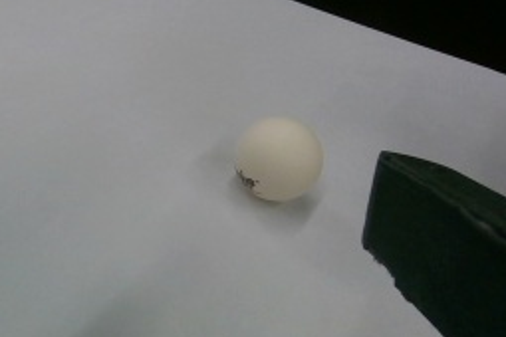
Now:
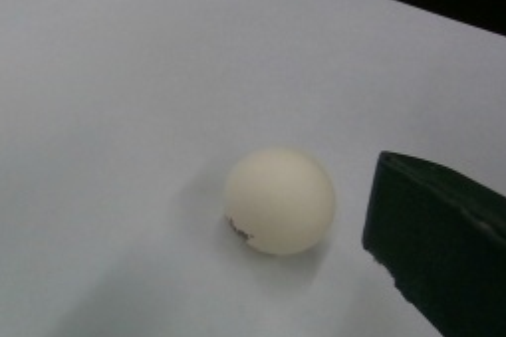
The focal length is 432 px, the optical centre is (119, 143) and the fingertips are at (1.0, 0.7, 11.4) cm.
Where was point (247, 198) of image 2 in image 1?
[254, 151]
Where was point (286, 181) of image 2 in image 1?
[285, 138]
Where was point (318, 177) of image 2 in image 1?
[311, 140]
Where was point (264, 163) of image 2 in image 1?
[268, 126]
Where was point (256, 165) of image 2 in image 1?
[261, 128]
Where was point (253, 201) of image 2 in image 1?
[258, 153]
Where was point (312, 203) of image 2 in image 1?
[306, 159]
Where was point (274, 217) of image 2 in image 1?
[276, 165]
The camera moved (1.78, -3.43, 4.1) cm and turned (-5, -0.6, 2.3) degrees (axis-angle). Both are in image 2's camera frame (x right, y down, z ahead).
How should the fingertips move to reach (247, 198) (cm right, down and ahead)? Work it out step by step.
In image 1: (254, 151)
Lens distortion: small
Without the rotation = (254, 151) rotated by (5, 0.6, -2.3) degrees = (259, 108)
Disparity in y = 108 − 198 = -90 px
Pixels from centre = 108 − 143 = -35 px
Depth = (focal length × move down − pixels from centre × move ahead) / disparity = (432 × (-3.43) − (-35) × 4.1) / (-90) = (-1481.76 − (-143.5)) / (-90) = -1338.26 / (-90) = 14.9 cm
Right of the camera = (x − centre x) × depth / focal length = (247 − 119) × 14.9 / 432 = 4.4 cm
Down from the camera = (y − centre y) × depth / focal length = (198 − 143) × 14.9 / 432 = 1.9 cm
From the fingertips = (right, down, depth) − fingertips = (4.4, 1.9, 14.9) − (1.0, 0.7, 11.4) = (3.4, 1.2, 3.5) cm
Would closing now pinch that exact spot? no
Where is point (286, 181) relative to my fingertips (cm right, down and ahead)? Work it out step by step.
In image 1: (285, 138)
Lens distortion: small
Without the rotation = (285, 138) rotated by (5, 0.6, -2.3) degrees = (290, 93)
Disparity in y = 93 − 181 = -88 px
Pixels from centre = 93 − 143 = -50 px
Depth = (focal length × move down − pixels from centre × move ahead) / disparity = (432 × (-3.43) − (-50) × 4.1) / (-88) = (-1481.76 − (-205)) / (-88) = -1276.76 / (-88) = 14.5 cm
Right of the camera = (x − centre x) × depth / focal length = (286 − 119) × 14.5 / 432 = 5.6 cm
Down from the camera = (y − centre y) × depth / focal length = (181 − 143) × 14.5 / 432 = 1.3 cm
From the fingertips = (right, down, depth) − fingertips = (5.6, 1.3, 14.5) − (1.0, 0.7, 11.4) = (4.6, 0.6, 3.1) cm
Would closing now pinch that exact spot? no
